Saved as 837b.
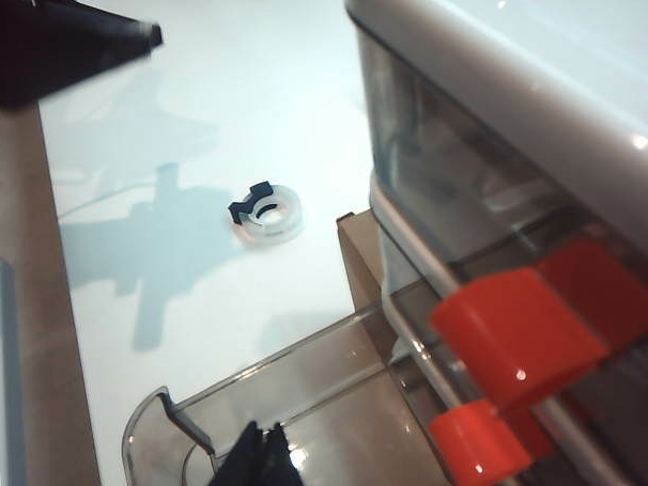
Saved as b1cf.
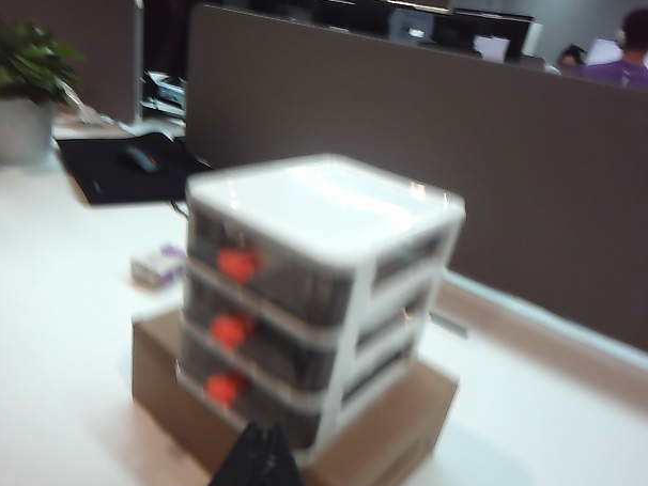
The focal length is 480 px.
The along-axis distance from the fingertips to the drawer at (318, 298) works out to 147mm.
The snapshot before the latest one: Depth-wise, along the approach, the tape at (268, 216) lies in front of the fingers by 287mm.
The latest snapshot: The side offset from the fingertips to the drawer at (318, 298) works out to 9mm right.
